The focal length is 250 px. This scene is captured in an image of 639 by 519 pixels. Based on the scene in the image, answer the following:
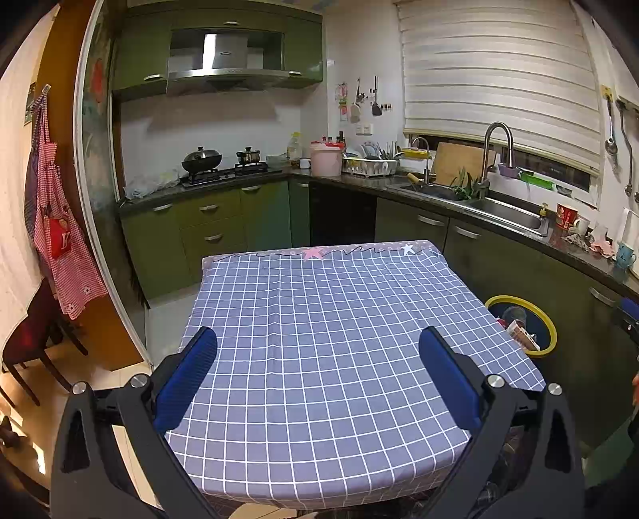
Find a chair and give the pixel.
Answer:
(28, 339)

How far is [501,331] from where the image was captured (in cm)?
36.0

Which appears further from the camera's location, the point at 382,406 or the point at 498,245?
the point at 498,245

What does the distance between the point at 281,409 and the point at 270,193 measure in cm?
166.2

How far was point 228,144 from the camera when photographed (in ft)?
6.18

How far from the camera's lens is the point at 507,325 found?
0.48 metres

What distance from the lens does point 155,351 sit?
118.3 centimetres

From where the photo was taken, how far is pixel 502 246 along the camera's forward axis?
0.70m

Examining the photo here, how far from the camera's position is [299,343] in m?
0.38

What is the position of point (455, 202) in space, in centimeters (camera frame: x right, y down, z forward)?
(58.8, -25.3, 91.3)

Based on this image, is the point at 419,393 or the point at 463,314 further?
the point at 463,314

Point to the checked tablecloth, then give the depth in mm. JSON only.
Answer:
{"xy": [320, 319], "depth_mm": 433}

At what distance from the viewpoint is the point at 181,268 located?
1.57 meters

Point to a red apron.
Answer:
(60, 240)

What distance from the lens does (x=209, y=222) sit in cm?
157.3

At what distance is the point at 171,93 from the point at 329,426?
220.8 centimetres

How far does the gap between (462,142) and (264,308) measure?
4.981 ft

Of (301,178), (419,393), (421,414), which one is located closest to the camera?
(421,414)

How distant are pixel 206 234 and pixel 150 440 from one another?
173.0 centimetres

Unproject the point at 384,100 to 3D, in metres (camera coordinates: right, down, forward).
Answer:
(0.498, -1.191, 1.492)
